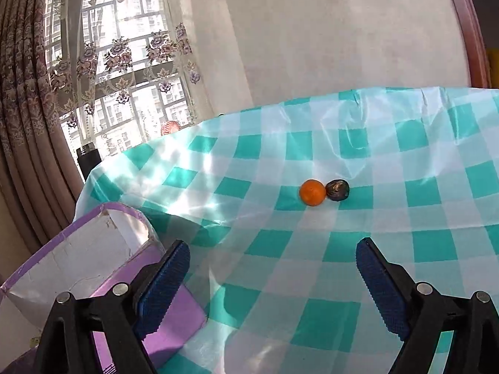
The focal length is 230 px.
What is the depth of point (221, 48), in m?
0.867
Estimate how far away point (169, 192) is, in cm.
39.1
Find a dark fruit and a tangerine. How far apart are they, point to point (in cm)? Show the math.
Dark fruit: pixel (337, 190), depth ≈ 36.6 cm
Tangerine: pixel (313, 193), depth ≈ 36.5 cm
Difference in the image plane ≈ 4.2 cm
Depth difference = 36.6 - 36.5 = 0.1 cm
Distance = sqrt(difference in the image plane^2 + depth difference^2) = sqrt(4.2^2 + 0.1^2) = 4.2 cm
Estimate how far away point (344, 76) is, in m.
0.794
